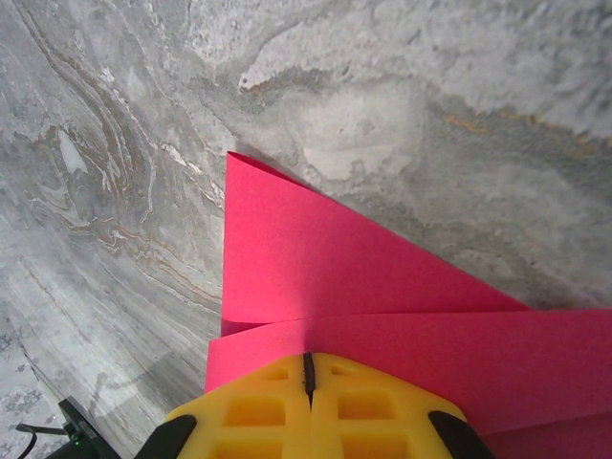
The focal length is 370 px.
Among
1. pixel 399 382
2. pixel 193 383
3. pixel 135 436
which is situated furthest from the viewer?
pixel 135 436

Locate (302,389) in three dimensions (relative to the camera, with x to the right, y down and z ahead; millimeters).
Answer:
(-1, 31, 72)

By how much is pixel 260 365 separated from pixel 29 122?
0.153m

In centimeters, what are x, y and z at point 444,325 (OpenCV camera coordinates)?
(2.3, 1.6, 6.4)

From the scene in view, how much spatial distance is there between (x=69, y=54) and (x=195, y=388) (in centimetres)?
13.2

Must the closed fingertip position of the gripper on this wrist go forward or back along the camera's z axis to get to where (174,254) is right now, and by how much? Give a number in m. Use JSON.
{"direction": "forward", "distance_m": 0.029}

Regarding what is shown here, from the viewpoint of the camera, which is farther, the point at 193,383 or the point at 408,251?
the point at 193,383

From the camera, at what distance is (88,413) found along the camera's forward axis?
0.403 m

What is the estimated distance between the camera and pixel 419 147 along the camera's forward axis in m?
0.056

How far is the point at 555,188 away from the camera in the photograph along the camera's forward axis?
0.153 ft

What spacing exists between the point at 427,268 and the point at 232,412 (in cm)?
4.4

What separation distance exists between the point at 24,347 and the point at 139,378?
1.786 feet

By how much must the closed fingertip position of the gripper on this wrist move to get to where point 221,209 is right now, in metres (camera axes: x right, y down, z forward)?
(-0.023, -0.040, 0.002)

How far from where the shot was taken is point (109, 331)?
0.212m

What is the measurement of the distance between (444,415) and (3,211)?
0.338 meters

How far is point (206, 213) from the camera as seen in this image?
100mm

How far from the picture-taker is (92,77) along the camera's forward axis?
0.113 metres

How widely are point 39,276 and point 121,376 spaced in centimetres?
11.7

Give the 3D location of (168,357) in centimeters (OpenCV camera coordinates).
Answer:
(-6.1, 5.6, 16.4)

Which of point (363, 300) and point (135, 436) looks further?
point (135, 436)

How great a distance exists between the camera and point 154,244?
129 mm

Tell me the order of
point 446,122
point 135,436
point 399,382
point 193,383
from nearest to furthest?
point 446,122 → point 399,382 → point 193,383 → point 135,436

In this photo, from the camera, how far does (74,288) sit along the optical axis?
22.9 centimetres

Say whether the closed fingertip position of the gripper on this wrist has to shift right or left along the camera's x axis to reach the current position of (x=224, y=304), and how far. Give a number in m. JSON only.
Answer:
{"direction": "left", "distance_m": 0.025}

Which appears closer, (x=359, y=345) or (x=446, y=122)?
(x=446, y=122)

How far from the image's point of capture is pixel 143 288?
0.151 metres

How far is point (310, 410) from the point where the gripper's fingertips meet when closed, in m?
0.030
